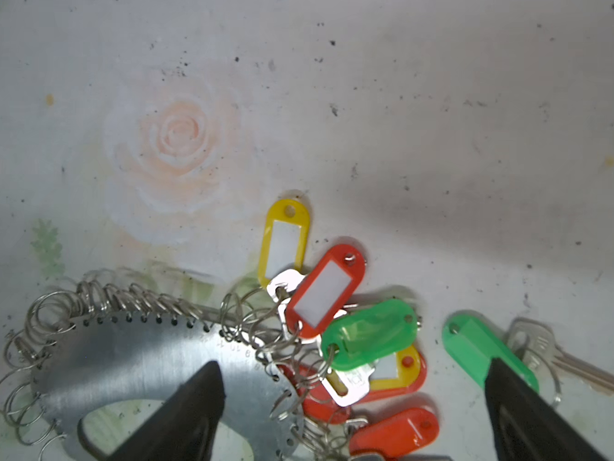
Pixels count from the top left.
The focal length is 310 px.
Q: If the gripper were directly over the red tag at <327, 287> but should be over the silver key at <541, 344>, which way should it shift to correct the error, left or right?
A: right
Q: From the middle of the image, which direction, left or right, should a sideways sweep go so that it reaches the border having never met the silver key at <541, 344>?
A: left
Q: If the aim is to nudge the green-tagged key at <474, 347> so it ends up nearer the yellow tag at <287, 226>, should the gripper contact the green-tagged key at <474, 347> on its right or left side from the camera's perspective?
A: right
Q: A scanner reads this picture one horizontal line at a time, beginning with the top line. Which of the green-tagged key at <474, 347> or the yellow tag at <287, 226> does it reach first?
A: the yellow tag
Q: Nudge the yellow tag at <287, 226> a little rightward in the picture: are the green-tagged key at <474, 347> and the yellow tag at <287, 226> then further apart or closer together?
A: closer together
